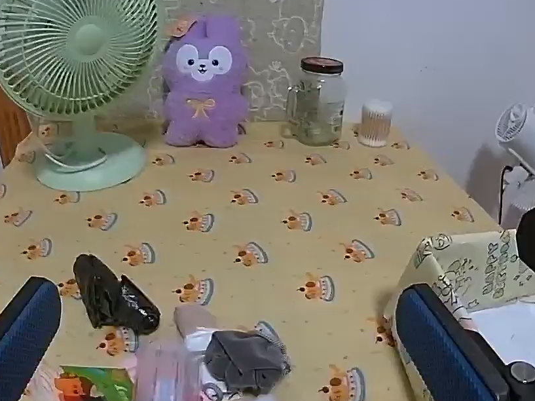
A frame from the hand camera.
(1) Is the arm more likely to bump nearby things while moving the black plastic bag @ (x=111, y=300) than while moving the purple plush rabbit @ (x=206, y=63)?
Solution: no
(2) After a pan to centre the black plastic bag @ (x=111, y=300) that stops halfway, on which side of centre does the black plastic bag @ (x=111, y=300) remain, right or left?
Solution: left
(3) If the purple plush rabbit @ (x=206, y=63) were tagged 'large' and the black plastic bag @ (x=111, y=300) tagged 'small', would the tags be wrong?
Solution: no
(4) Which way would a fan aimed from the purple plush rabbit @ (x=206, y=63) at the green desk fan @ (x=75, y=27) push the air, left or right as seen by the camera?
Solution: left
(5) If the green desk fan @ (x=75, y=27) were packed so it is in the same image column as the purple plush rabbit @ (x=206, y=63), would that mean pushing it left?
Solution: no
